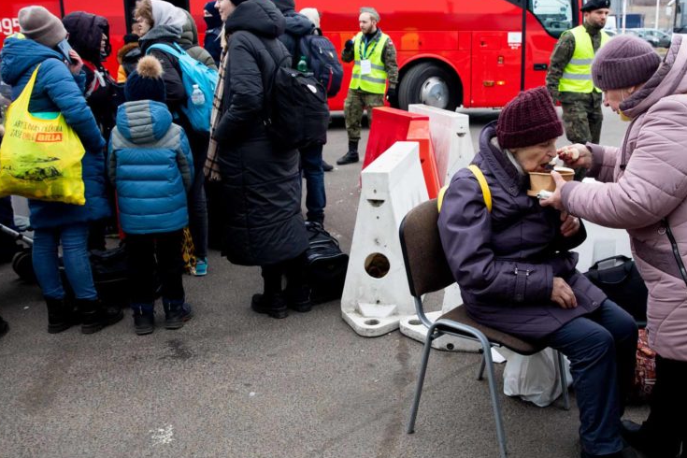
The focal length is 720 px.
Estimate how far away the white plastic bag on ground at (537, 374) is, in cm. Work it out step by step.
Edge pixels: (502, 378), (571, 378)
Real size ~ 33.9 cm
Size in pixels = 571 - 502 = 69 px
Depth = focal length * real size / size in pixels = 720 * 33.9 / 69 = 353.7 cm
